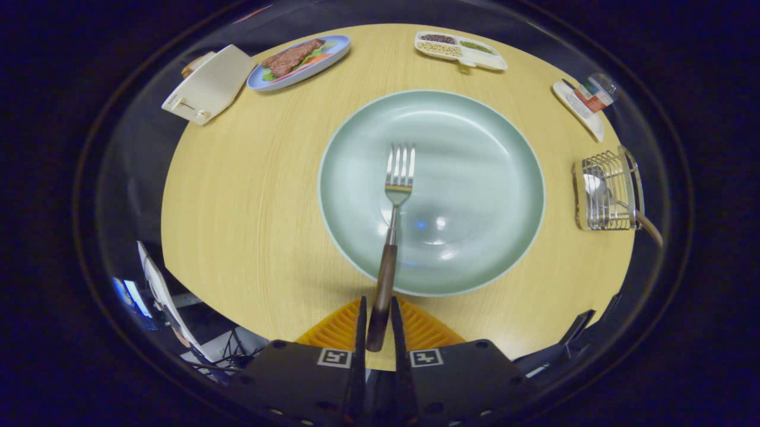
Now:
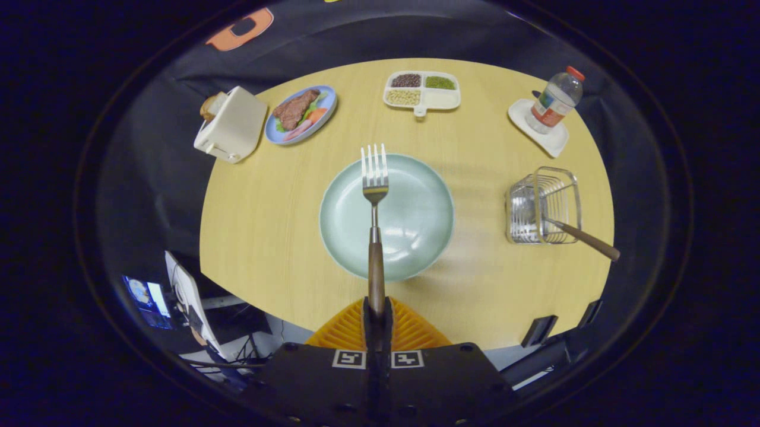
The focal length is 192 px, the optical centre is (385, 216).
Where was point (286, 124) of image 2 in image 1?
[277, 70]
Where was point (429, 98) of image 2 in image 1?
[471, 55]
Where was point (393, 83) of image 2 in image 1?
[423, 38]
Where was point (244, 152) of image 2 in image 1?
[217, 108]
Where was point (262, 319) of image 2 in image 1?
hidden
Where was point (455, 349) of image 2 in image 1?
on the gripper
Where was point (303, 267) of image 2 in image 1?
[286, 271]
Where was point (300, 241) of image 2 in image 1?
[280, 227]
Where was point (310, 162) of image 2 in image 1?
[306, 107]
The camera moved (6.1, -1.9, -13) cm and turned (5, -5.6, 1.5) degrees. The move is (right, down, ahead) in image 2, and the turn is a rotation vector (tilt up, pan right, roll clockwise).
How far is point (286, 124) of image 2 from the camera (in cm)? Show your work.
In image 1: (277, 70)
Lens distortion: too large to triangulate
Depth ≈ 35.6 cm
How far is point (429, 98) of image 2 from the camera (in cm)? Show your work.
In image 1: (471, 55)
Lens distortion: too large to triangulate
Depth ≈ 30.7 cm
